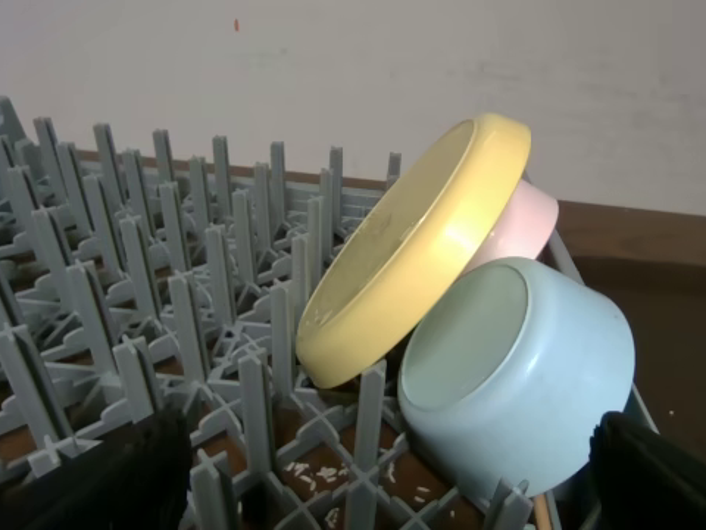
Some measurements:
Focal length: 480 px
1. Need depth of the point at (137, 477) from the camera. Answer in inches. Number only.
3
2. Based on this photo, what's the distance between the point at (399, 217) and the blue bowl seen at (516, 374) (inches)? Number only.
4
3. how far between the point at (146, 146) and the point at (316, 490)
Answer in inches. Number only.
20
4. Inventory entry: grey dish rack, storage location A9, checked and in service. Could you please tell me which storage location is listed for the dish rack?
A9
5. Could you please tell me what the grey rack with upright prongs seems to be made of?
Plastic
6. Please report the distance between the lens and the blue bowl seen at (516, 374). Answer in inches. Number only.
7
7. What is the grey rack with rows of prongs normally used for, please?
Holding dishes
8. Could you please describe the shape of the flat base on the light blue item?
The flat base is round.
